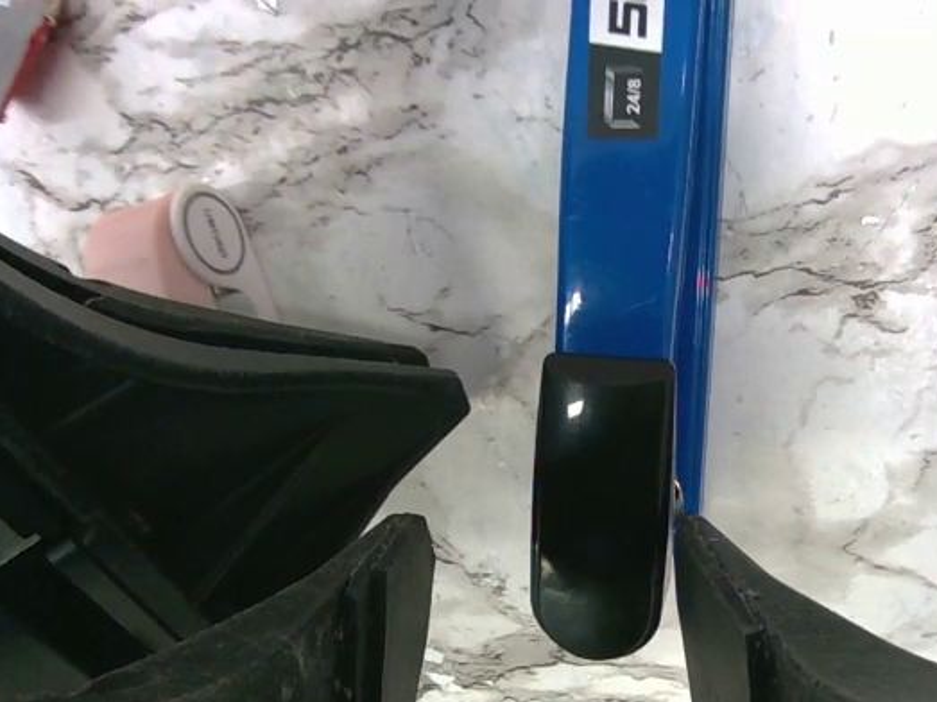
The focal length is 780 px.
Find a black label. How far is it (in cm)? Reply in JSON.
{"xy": [622, 70], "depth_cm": 13.7}
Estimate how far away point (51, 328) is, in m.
0.11
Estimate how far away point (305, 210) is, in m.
0.20
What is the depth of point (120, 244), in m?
0.18
